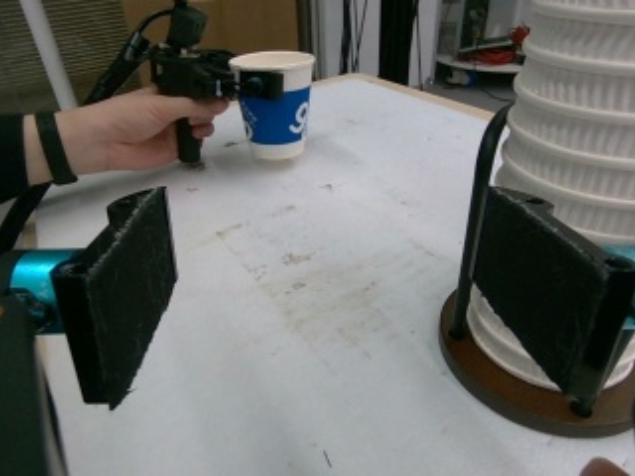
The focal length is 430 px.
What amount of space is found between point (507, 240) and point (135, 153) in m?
0.387

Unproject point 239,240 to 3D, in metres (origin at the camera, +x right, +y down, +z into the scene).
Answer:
(-0.064, 0.002, 0.348)

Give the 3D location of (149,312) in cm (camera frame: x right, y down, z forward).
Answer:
(-3.7, 1.6, 9.2)

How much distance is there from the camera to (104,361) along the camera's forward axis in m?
0.071

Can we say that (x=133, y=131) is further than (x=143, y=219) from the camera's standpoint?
Yes

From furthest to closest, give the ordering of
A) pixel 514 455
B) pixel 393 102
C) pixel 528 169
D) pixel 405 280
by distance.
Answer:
pixel 393 102
pixel 405 280
pixel 514 455
pixel 528 169

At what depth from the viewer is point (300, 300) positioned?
0.288 meters

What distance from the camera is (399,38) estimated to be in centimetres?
148.7

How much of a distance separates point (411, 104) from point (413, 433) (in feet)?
1.637

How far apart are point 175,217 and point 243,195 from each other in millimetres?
67

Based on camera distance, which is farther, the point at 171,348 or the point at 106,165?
the point at 106,165

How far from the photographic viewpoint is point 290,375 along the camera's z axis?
0.238m

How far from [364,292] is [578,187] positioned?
0.156m

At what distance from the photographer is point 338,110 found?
0.607 meters

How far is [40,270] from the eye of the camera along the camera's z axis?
7.4 cm

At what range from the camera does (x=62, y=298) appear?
67mm

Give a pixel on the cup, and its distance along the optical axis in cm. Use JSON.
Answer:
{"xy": [274, 104], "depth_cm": 39.6}

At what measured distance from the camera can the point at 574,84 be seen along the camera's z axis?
148mm
